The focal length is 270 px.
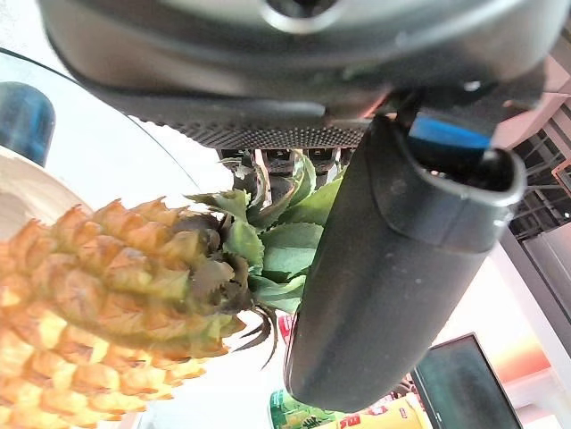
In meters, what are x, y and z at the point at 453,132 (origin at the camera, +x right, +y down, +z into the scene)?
(0.032, -0.019, 0.056)

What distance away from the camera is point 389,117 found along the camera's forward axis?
0.194 ft

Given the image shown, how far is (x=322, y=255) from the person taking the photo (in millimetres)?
76

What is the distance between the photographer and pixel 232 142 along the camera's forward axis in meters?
0.079

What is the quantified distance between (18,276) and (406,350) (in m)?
0.141

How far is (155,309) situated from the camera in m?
0.101

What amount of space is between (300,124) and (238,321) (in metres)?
0.077

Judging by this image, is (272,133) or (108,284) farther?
(108,284)

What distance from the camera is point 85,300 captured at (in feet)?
0.321

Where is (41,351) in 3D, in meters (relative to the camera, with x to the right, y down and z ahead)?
(-0.095, 0.046, 0.100)

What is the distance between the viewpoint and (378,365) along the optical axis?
3.09 inches

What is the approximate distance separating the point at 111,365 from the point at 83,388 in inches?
0.63

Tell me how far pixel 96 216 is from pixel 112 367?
0.059 metres

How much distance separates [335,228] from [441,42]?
0.140 ft

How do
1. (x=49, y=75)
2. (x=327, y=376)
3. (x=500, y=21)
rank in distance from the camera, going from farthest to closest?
(x=49, y=75) > (x=327, y=376) > (x=500, y=21)

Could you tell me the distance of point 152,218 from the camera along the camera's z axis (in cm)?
10.9

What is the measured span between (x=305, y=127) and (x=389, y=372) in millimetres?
72

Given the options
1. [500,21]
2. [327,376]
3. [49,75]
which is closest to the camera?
[500,21]

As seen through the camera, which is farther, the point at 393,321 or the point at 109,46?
the point at 393,321

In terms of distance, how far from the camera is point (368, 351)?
2.98 inches

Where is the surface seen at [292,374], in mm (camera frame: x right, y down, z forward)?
(-2, 51, 94)

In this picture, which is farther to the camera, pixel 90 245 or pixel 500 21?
pixel 90 245

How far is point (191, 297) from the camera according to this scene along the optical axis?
0.101m
